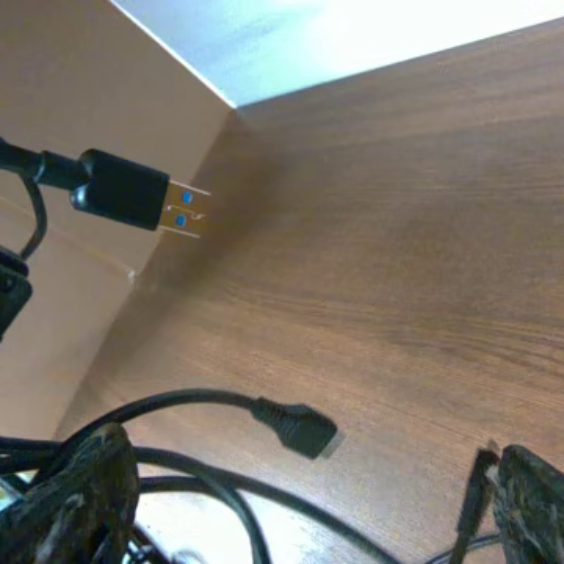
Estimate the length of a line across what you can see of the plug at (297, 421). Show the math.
Physical span ≈ 4.8 cm
Edges: (285, 446), (305, 406)
Span in the image = √((305 - 285)² + (446 - 406)²) = 45 px
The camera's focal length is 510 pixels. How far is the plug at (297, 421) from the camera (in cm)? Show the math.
Distance = focal length · physical span / span in the image = 510 · 4.8 / 45 = 54.4 cm
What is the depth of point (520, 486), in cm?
8.4
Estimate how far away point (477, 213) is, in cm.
52.8
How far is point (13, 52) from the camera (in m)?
0.829
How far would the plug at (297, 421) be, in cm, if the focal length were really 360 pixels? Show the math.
Distance = focal length · physical span / span in the image = 360 · 4.8 / 45 = 38.4 cm
